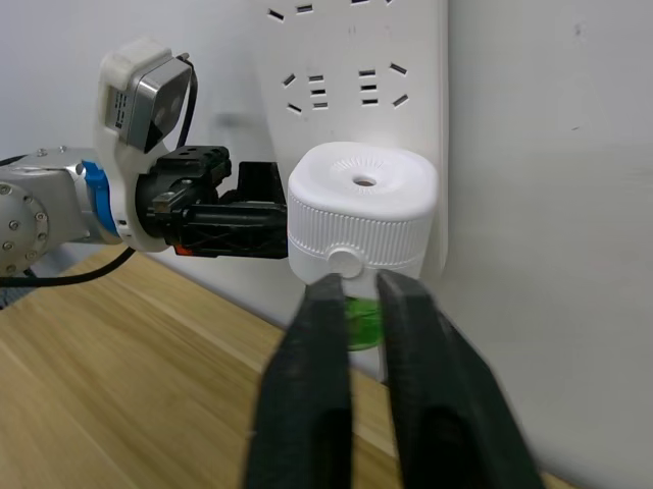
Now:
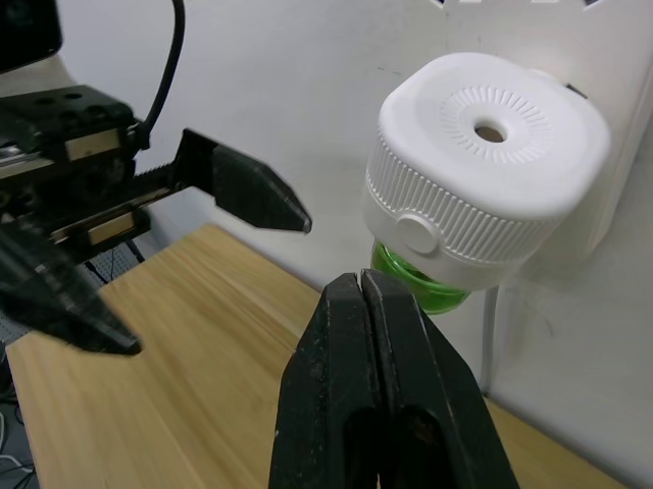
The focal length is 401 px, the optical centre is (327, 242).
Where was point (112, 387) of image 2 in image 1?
[23, 403]
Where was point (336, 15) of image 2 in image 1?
[229, 83]
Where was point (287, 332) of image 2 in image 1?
[197, 336]
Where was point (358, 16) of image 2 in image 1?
[246, 87]
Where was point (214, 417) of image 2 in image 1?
[132, 415]
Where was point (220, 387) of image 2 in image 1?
[137, 389]
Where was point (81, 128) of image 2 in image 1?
moved
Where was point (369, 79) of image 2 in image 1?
[256, 131]
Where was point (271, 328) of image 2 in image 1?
[183, 334]
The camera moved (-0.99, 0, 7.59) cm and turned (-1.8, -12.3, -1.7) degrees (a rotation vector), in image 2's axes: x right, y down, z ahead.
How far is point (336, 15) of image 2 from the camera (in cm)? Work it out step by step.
In image 1: (229, 83)
Lens distortion: small
Without the rotation = (229, 83) rotated by (1.8, 12.3, 1.7) degrees = (321, 71)
Parallax in y = 71 - 15 = 56 px
Pixels from centre = 71 - 242 = -171 px
Depth = (focal length * move down - pixels from centre * move ahead) / parallax = (401 * 0 - (-171) * 7.59) / 56 = (0 - (-1297.89)) / 56 = 1297.89 / 56 = 23.2 cm
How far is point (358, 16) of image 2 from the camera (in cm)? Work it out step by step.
In image 1: (246, 87)
Lens distortion: small
Without the rotation = (246, 87) rotated by (1.8, 12.3, 1.7) degrees = (337, 74)
Parallax in y = 74 - 16 = 58 px
Pixels from centre = 74 - 242 = -168 px
Depth = (focal length * move down - pixels from centre * move ahead) / parallax = (401 * 0 - (-168) * 7.59) / 58 = (0 - (-1275.12)) / 58 = 1275.12 / 58 = 22.0 cm
